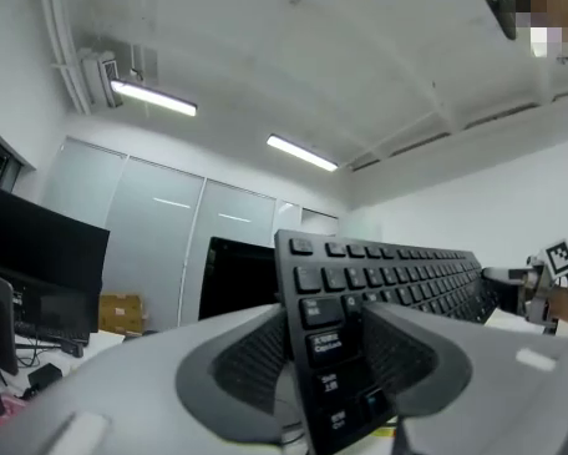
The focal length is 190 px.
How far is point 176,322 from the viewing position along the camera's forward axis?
221.2 cm

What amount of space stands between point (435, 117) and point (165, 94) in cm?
384.1

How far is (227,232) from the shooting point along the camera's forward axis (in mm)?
2721

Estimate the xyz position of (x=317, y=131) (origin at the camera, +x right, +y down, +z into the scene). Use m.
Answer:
(0.557, -1.748, 3.113)

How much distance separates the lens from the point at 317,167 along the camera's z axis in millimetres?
3642

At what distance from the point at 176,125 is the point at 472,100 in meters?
4.50

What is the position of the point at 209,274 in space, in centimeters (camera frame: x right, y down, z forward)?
(-11.3, 7.2, 28.1)

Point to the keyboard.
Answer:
[349, 297]

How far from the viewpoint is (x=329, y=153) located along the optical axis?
3.68 metres

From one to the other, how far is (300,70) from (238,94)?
1075 mm

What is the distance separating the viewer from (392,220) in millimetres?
2857

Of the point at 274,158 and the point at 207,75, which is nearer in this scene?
the point at 207,75

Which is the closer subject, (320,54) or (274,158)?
(320,54)

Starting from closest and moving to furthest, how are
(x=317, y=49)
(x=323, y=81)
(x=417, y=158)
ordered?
(x=317, y=49) < (x=323, y=81) < (x=417, y=158)

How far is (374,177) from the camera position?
3430 millimetres

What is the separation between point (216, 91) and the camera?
99.71 inches

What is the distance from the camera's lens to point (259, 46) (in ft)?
5.68

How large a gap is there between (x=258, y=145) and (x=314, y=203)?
1.48 metres
